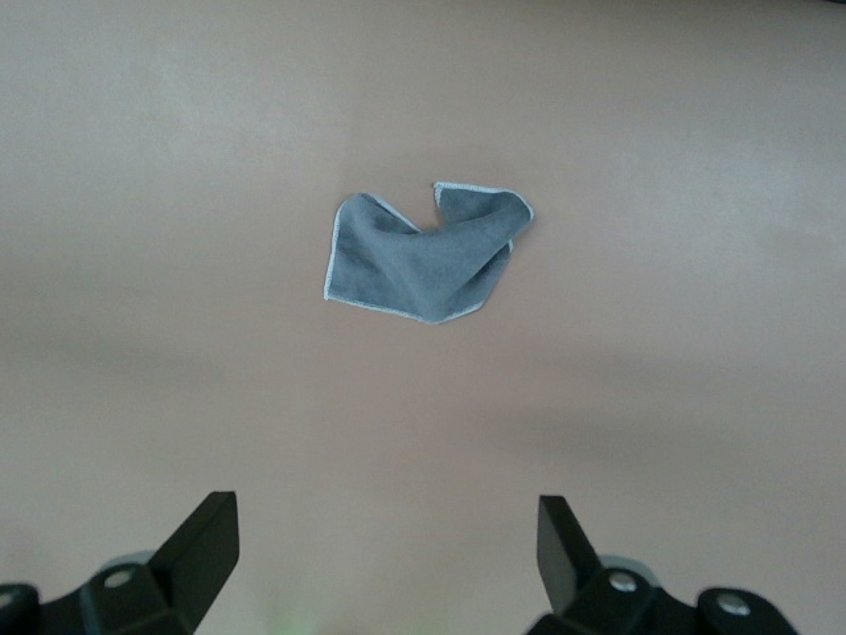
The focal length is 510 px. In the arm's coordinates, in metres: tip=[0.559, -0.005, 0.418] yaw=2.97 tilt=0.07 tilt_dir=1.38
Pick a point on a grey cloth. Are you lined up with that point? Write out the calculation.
Grey cloth: at (432, 277)
Spot straight below the gripper: (413, 305)
Error right in the picture ≈ 0.021 m
Error up in the picture ≈ 0.034 m
Picture right, in the arm's axes = (cos(yaw), sin(yaw)) = (cos(2.97), sin(2.97)) = (-0.985, 0.171)
Picture up, in the arm's axes = (-sin(yaw), cos(yaw)) = (-0.171, -0.985)
Move = error right * picture right + error up * picture up = 0.021 * (-0.985, 0.171) + 0.034 * (-0.171, -0.985) = (-0.026, -0.030) m
New position = tip + move = (0.559, -0.005) + (-0.026, -0.030) = (0.533, -0.035) m
Distance to move = sqrt((-0.026)^2 + (-0.030)^2) = 0.040 m
Lined up (within 0.02 m)? 0.040 >= 0.02, so no
